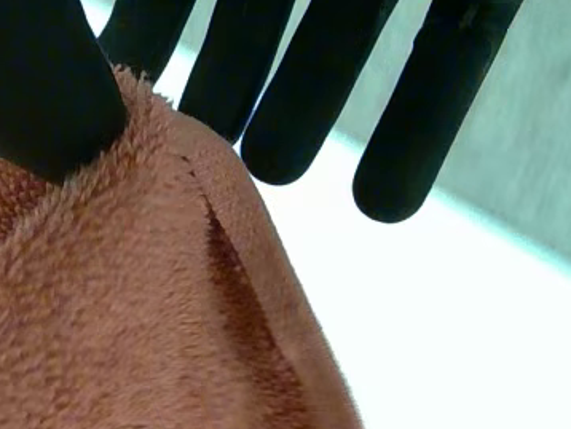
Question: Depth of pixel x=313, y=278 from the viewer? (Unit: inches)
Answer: The depth is 15.5 in.

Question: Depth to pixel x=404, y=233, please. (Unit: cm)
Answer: 51.2 cm.

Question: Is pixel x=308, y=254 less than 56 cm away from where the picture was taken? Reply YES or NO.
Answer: YES

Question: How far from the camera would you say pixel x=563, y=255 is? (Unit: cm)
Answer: The camera is 61.1 cm from pixel x=563, y=255.

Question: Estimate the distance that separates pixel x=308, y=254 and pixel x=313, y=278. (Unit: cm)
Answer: Estimated: 2.5 cm.

